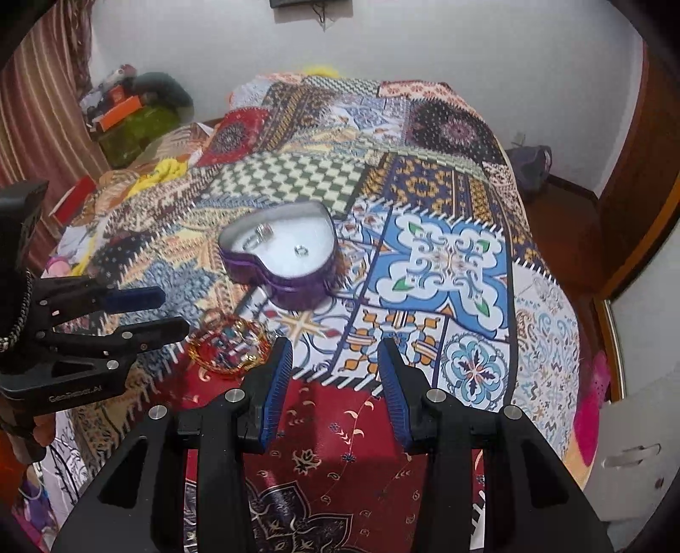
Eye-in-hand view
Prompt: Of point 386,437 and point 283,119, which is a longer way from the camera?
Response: Point 283,119.

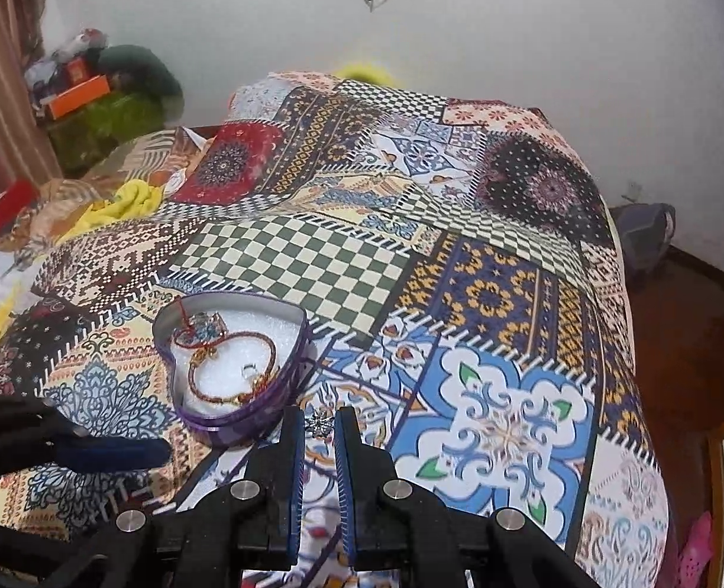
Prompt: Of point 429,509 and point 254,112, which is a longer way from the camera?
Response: Point 254,112.

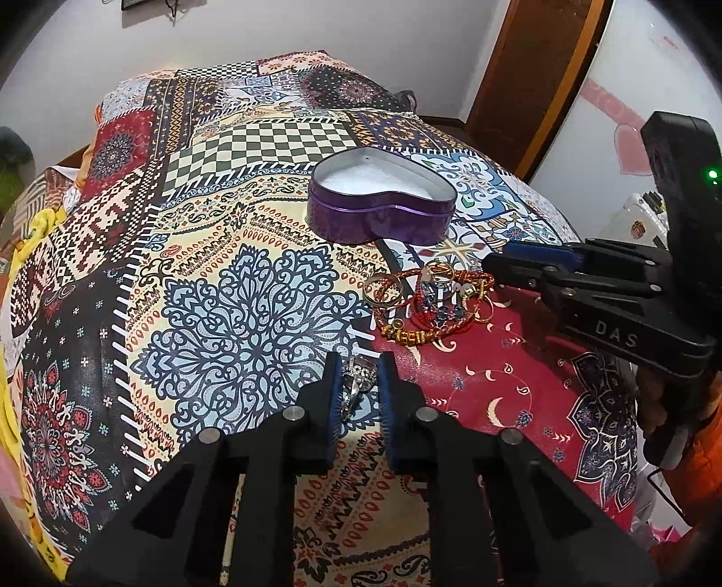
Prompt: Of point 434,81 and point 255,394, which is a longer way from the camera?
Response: Point 434,81.

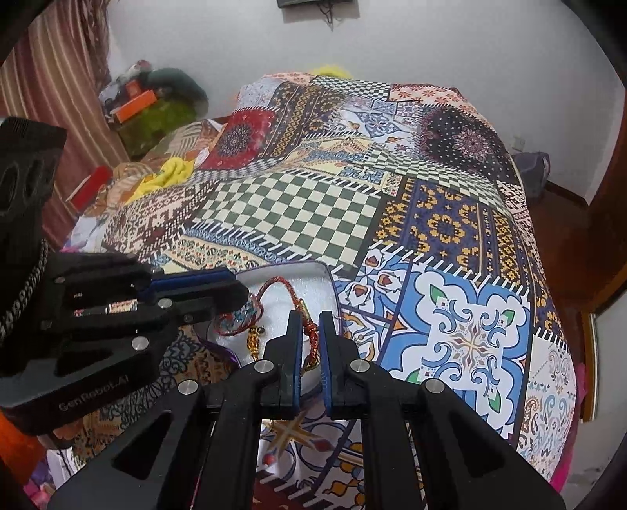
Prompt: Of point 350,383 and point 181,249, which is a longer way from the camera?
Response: Point 181,249.

